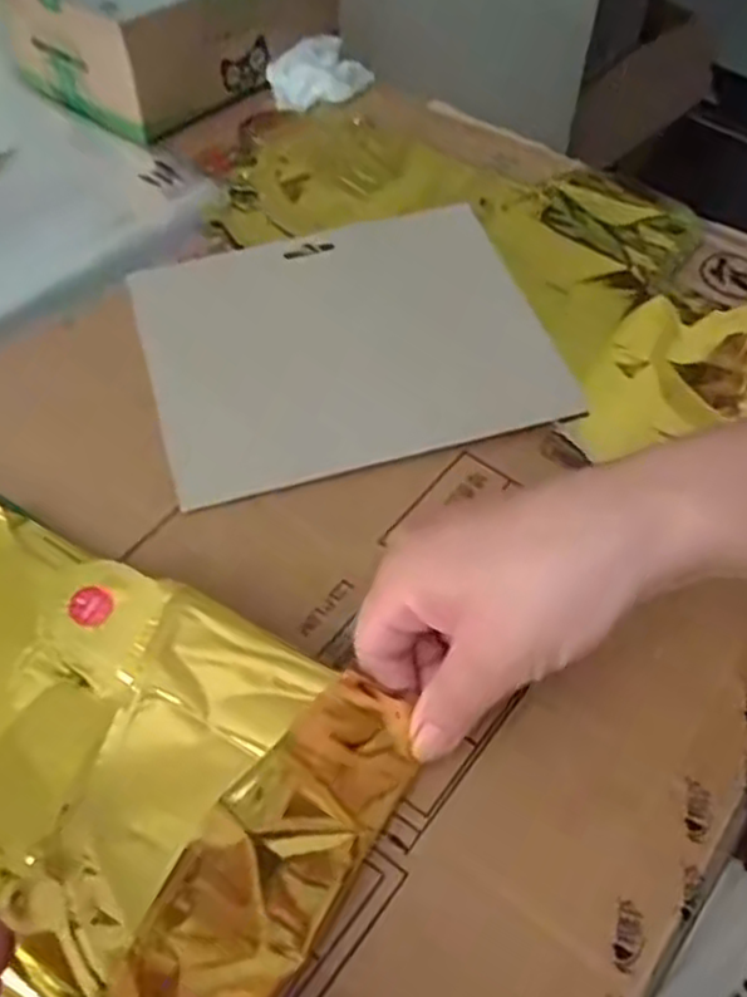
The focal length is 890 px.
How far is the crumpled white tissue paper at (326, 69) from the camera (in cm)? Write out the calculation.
Opposite edges: (266, 75), (374, 75)
True size ≈ 7.1 cm
Size in pixels = 374 − 266 = 108 px
Distance = focal length × true size ÷ size in pixels = 890 × 7.1 ÷ 108 = 58.5 cm
